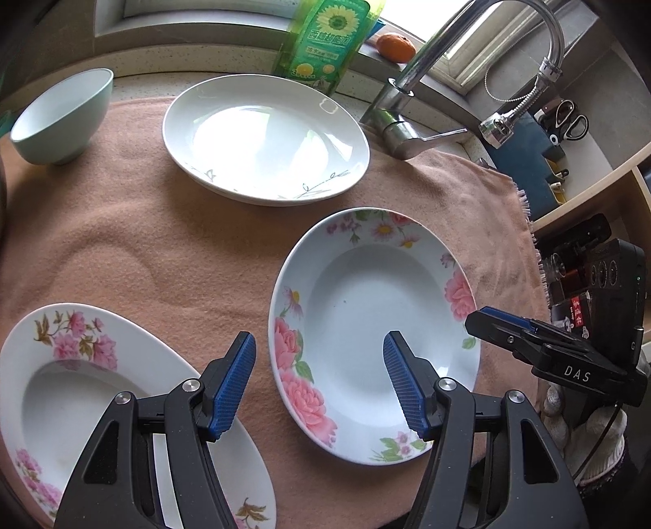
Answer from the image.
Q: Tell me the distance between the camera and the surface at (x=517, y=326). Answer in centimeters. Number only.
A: 12.8
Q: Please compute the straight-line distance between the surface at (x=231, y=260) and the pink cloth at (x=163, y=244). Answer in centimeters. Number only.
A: 4.9
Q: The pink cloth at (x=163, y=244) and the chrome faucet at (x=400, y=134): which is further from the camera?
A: chrome faucet
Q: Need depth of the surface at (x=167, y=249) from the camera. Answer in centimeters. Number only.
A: 13.9
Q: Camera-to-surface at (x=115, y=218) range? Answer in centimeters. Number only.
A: 12.7
